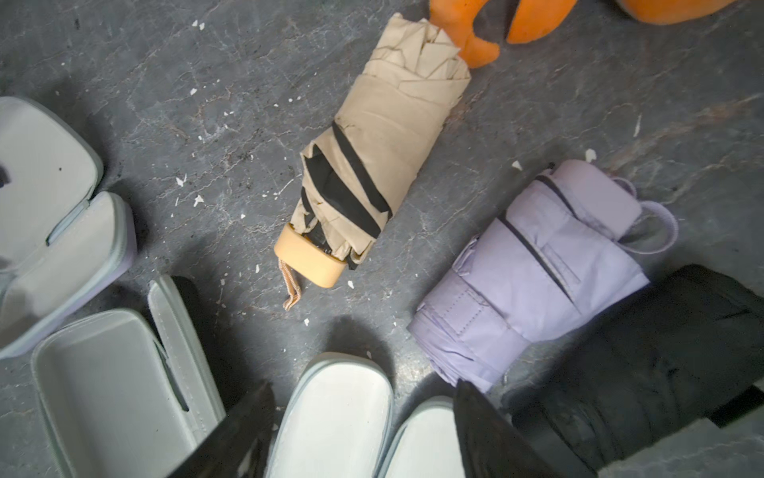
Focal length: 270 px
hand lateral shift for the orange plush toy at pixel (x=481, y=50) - 3.0 in to the right
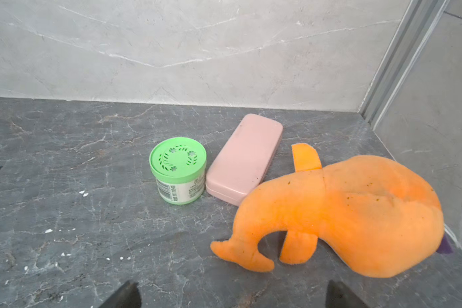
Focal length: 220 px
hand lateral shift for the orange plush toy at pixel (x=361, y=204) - 4.6 in to the right
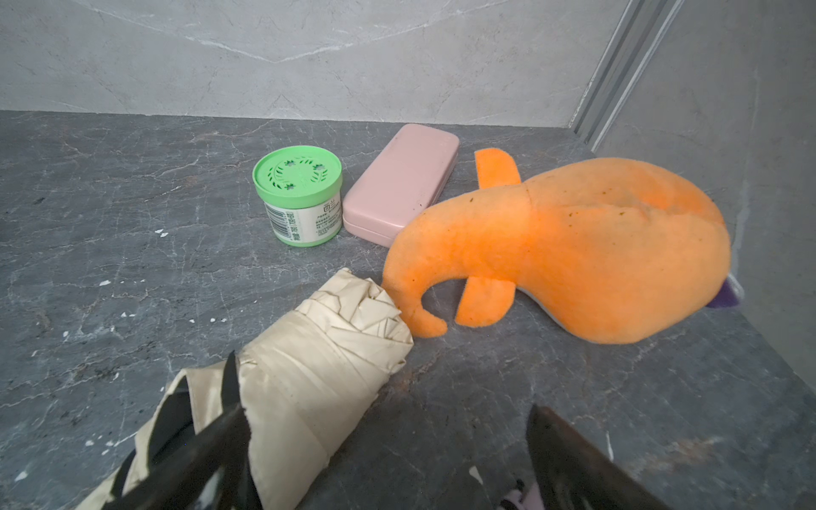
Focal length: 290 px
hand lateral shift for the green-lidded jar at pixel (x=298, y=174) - 2.9 in to the left
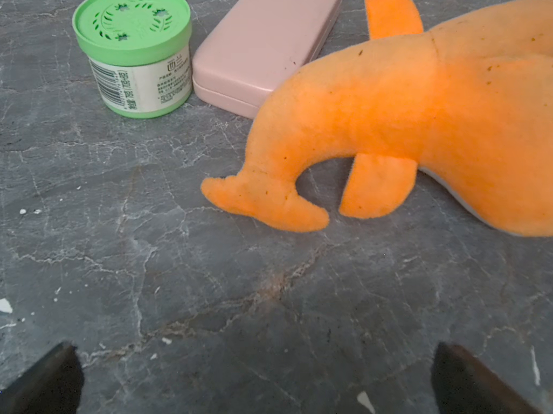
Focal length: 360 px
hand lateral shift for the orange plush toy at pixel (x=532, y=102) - 4.5 in to the right
